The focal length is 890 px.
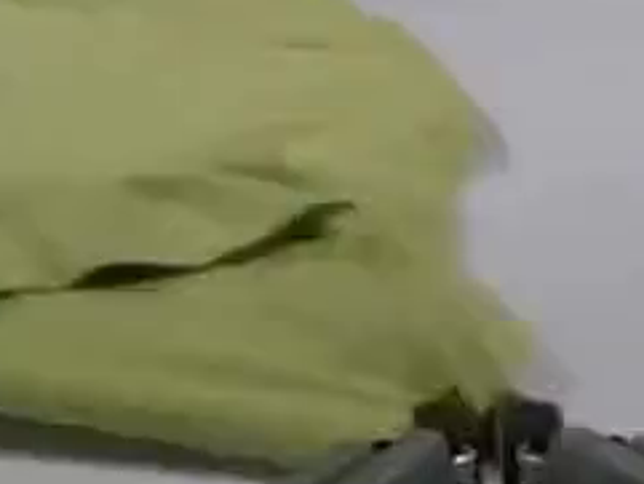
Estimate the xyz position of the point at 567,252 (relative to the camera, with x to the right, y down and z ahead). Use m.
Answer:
(0.090, 0.004, 0.313)

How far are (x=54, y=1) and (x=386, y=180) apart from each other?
215 millimetres

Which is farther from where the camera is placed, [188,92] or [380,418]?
[188,92]

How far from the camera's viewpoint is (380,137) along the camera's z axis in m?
0.358

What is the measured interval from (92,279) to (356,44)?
0.202 meters

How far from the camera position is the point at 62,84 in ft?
1.270

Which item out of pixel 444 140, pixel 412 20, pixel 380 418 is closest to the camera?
pixel 380 418

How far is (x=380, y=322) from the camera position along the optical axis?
0.258m

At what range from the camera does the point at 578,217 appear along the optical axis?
332 millimetres

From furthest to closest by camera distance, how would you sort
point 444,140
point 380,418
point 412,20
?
point 412,20 → point 444,140 → point 380,418

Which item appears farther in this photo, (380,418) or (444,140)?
(444,140)

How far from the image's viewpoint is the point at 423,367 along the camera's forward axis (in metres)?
0.247

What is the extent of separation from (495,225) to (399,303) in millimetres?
76

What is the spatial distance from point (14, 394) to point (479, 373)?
0.120 m

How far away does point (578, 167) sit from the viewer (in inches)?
14.26

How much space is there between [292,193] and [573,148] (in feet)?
0.452

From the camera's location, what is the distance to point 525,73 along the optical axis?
17.02 inches

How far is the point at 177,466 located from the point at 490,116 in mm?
226

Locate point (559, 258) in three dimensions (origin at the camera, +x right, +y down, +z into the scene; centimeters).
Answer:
(8.6, 0.6, 31.0)

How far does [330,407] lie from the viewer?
0.236 metres

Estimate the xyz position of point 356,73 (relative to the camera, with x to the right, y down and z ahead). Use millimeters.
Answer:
(17, -77, 406)

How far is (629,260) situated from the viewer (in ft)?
1.018

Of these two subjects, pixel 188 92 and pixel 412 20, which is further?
pixel 412 20
